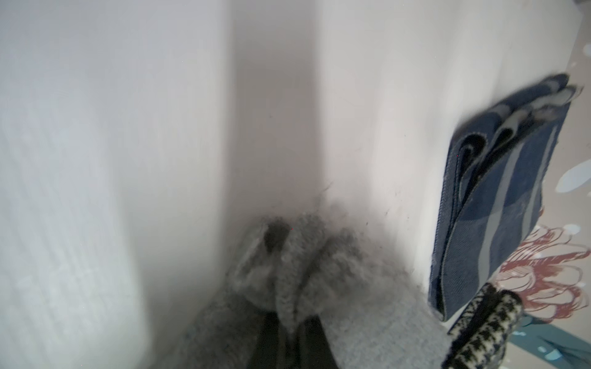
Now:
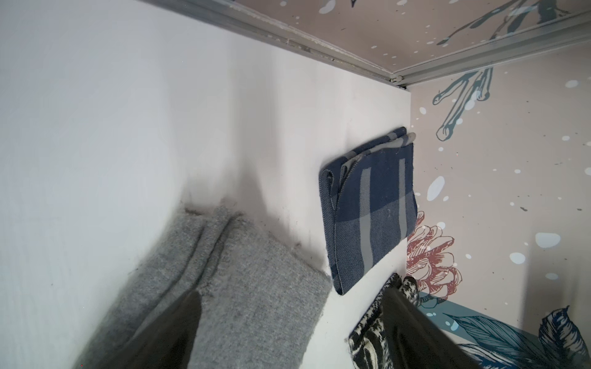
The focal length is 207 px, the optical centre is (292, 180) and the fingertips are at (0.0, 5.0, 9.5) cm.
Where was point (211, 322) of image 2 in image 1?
out of view
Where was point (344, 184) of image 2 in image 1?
[493, 161]
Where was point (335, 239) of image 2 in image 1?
[448, 245]
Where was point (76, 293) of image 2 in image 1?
out of view
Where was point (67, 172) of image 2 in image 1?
out of view
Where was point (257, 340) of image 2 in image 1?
out of view
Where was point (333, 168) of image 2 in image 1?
[490, 132]
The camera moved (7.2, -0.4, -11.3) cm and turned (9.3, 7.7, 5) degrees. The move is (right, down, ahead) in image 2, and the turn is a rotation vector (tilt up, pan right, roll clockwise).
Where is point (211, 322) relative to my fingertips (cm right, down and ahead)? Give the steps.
In image 1: out of view, so can't triangulate
Depth ≈ 18.7 cm
Right of the camera ≈ -7.4 cm
Down from the camera ≈ 12.0 cm
From the fingertips = (right, down, depth) − fingertips = (-7.4, 12.0, 18.7) − (0.0, 5.0, 9.5) = (-7.4, 7.0, 9.2) cm
Is that point where the fingertips would close? no
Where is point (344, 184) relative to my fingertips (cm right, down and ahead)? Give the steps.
In image 1: (493, 161)
Lens distortion: small
Without the rotation = (493, 161) rotated by (-9.3, -7.7, -5) degrees = (443, 181)
Shift in x = 443 − 344 = 99 px
Pixels from centre = 443 − 292 = 151 px
Depth = (focal length × move right − pixels from centre × move ahead) / shift = (207 × 7.2 − 151 × (-11.3)) / 99 = (1490.4 − (-1706.3)) / 99 = 3196.7 / 99 = 32.3 cm
Right of the camera ≈ 8.2 cm
Down from the camera ≈ 0.5 cm
From the fingertips = (right, down, depth) − fingertips = (8.2, 0.5, 32.3) − (0.0, 5.0, 9.5) = (8.2, -4.5, 22.8) cm
Is that point where the fingertips would close? no
